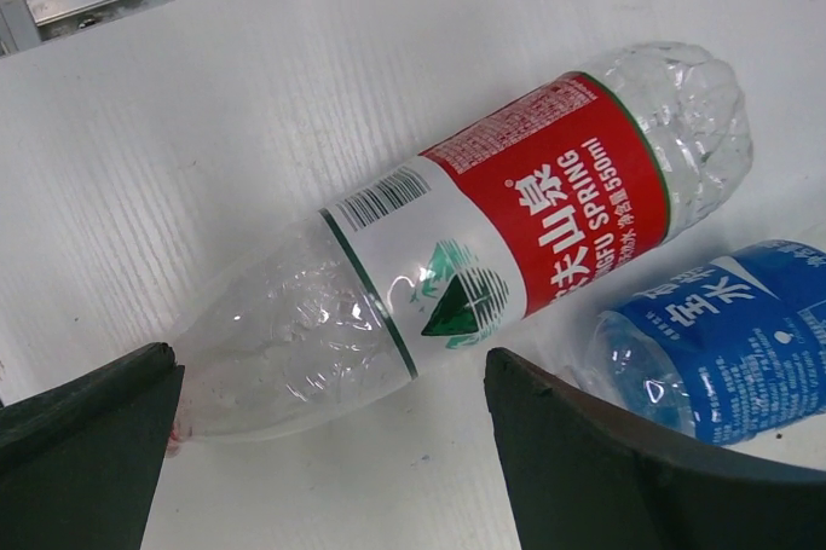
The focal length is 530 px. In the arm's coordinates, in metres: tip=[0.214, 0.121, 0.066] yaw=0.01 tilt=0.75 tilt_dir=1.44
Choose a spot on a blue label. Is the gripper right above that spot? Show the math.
Blue label: pixel (754, 319)
Going straight down, the gripper lands at: (328, 354)
Error right in the image ≈ 0.140 m
Error up in the image ≈ 0.008 m
Image right, in the arm's axes = (cos(yaw), sin(yaw)) = (cos(0.01), sin(0.01)) = (1.000, 0.010)
Image up, in the arm's axes = (-sin(yaw), cos(yaw)) = (-0.010, 1.000)
Move = error right * image right + error up * image up = 0.140 * (1.000, 0.010) + 0.008 * (-0.010, 1.000) = (0.140, 0.009) m
Goal = tip + move = (0.214, 0.121) + (0.140, 0.009) = (0.354, 0.130) m
Length of the move = sqrt(0.140^2 + 0.009^2) = 0.140 m
Lined up (within 0.02 m)? 0.140 >= 0.02, so no
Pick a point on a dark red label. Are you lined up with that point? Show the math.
Dark red label: pixel (550, 163)
Going straight down, the gripper lands at: (328, 354)
Error right in the image ≈ 0.063 m
Error up in the image ≈ 0.054 m
Image right, in the arm's axes = (cos(yaw), sin(yaw)) = (cos(0.01), sin(0.01)) = (1.000, 0.010)
Image up, in the arm's axes = (-sin(yaw), cos(yaw)) = (-0.010, 1.000)
Move = error right * image right + error up * image up = 0.063 * (1.000, 0.010) + 0.054 * (-0.010, 1.000) = (0.062, 0.055) m
Goal = tip + move = (0.214, 0.121) + (0.062, 0.055) = (0.276, 0.176) m
Length of the move = sqrt(0.062^2 + 0.055^2) = 0.083 m
Lined up (within 0.02 m)? 0.083 >= 0.02, so no
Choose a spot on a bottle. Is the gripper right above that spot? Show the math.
Bottle: pixel (604, 162)
Going straight down, the gripper lands at: (328, 354)
Error right in the image ≈ 0.079 m
Error up in the image ≈ 0.055 m
Image right, in the arm's axes = (cos(yaw), sin(yaw)) = (cos(0.01), sin(0.01)) = (1.000, 0.010)
Image up, in the arm's axes = (-sin(yaw), cos(yaw)) = (-0.010, 1.000)
Move = error right * image right + error up * image up = 0.079 * (1.000, 0.010) + 0.055 * (-0.010, 1.000) = (0.078, 0.056) m
Goal = tip + move = (0.214, 0.121) + (0.078, 0.056) = (0.292, 0.177) m
Length of the move = sqrt(0.078^2 + 0.056^2) = 0.096 m
Lined up (within 0.02 m)? 0.096 >= 0.02, so no
